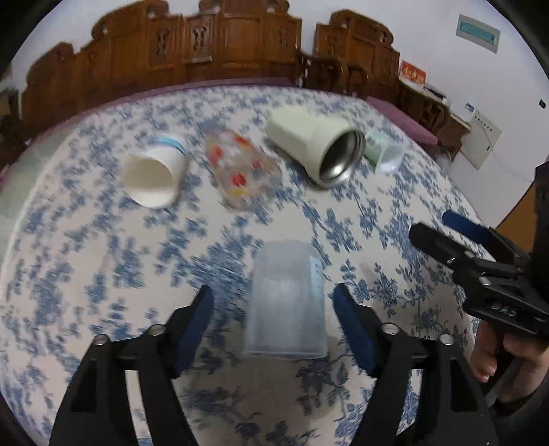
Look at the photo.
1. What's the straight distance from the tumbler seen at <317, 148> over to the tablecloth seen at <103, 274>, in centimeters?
Roughly 27.3 centimeters
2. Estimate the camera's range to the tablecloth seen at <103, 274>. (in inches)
Roughly 6.4 inches
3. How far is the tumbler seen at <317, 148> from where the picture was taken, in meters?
Roughly 0.221 meters
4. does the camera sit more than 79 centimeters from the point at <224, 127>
No
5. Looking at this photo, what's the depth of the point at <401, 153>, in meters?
Roughly 0.309 meters
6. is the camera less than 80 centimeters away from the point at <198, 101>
Yes
